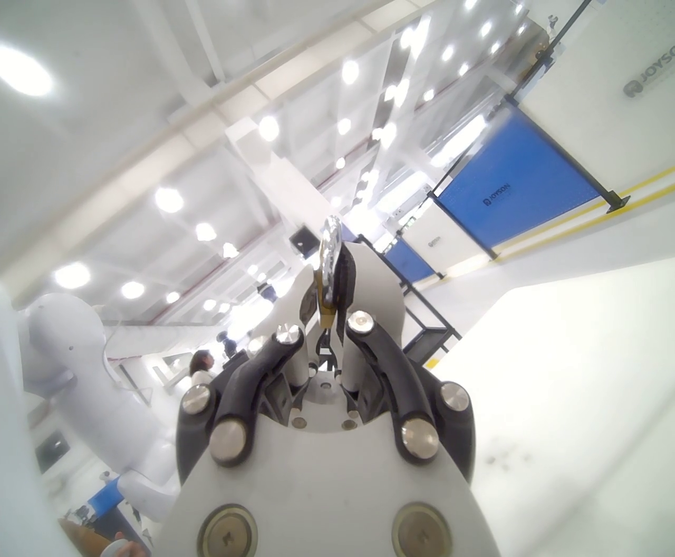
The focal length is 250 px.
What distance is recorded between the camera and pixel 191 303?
18.333ft

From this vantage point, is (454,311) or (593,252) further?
(454,311)

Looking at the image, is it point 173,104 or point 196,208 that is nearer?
point 173,104

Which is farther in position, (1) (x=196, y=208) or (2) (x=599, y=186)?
(1) (x=196, y=208)

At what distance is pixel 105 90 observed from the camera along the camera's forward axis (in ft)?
7.43

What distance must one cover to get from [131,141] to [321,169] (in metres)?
3.19

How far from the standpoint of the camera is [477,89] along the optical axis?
5332 mm

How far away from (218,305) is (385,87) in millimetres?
5900

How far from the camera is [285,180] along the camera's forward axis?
3.40 m

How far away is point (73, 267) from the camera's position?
10.222 ft

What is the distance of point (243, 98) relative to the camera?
305.9 centimetres

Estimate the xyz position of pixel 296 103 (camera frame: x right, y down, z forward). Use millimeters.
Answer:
(-538, -2363, 3631)

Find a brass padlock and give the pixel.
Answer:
[321,307]

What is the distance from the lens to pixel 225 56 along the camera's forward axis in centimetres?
276.8

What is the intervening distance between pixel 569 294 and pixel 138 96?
3.71 metres

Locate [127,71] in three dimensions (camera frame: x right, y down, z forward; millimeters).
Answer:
(-1998, -1889, 2279)

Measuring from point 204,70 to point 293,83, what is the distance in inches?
40.55

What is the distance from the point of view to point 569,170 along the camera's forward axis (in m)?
1.84
